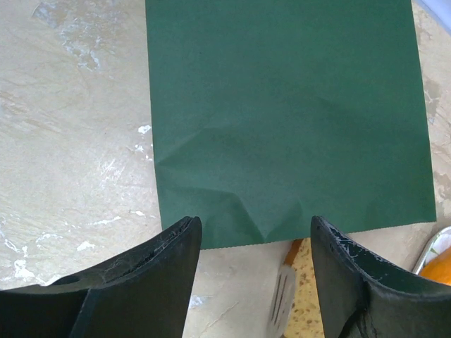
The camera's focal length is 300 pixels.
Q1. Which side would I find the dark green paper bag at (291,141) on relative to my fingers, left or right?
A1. right

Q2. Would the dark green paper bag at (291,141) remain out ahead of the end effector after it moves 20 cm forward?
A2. no

